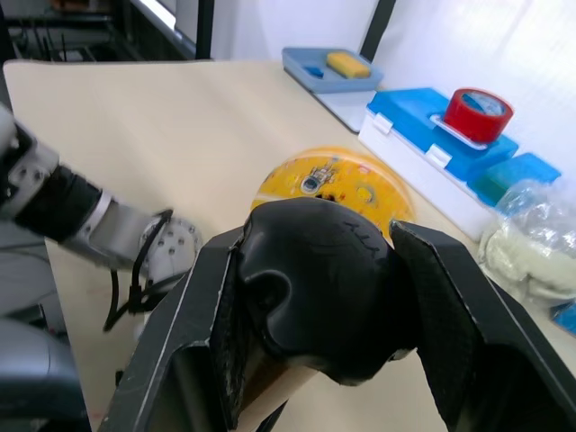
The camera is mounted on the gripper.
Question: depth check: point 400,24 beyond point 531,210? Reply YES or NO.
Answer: YES

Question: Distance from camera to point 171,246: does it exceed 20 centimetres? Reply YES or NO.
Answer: YES

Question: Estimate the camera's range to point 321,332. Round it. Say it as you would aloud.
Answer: seven centimetres

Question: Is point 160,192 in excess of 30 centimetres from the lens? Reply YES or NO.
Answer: YES

